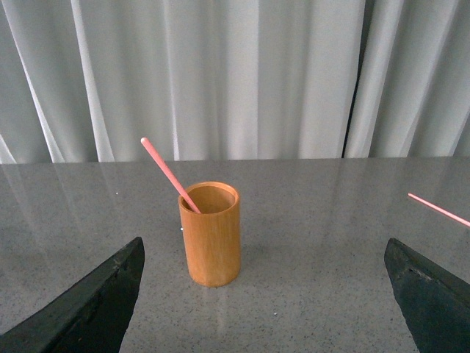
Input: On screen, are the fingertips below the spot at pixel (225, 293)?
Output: no
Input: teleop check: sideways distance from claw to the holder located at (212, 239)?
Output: left: 3.7 cm
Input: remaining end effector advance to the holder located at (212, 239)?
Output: about 20.0 cm
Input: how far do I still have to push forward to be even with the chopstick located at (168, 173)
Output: about 23.7 cm
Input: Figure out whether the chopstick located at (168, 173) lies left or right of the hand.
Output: left
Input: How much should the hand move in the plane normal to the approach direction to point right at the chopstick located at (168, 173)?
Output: left: 9.0 cm / down: 10.1 cm
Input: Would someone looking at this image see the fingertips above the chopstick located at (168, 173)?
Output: no
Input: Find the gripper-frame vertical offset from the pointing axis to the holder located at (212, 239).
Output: down: 17.4 cm
